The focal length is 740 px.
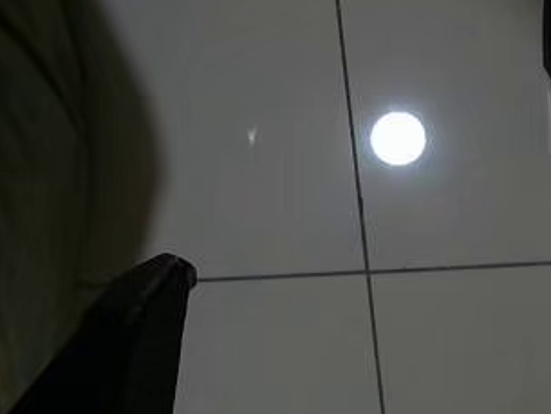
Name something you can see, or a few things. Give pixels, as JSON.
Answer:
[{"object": "tiled floor", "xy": [465, 382]}]

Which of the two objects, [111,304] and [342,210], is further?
[342,210]

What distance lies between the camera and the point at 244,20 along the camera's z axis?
2.060 ft

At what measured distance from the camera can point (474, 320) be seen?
0.679 metres

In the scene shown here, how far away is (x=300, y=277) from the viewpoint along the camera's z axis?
703 millimetres

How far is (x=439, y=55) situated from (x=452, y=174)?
10.5cm

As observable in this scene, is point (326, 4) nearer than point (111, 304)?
No

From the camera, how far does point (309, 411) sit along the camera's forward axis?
74.8cm

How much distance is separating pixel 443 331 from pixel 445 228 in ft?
0.345

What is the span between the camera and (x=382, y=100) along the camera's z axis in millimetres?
628

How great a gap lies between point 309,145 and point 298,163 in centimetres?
2.0

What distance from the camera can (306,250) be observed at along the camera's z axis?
0.692 metres

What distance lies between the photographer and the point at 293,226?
0.687 meters

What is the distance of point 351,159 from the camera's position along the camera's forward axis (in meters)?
0.653

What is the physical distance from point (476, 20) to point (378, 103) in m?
0.107

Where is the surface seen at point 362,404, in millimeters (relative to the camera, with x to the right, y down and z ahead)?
(87, 195, 734)

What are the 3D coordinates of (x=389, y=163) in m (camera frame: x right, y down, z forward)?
(0.102, -0.039, 0.646)
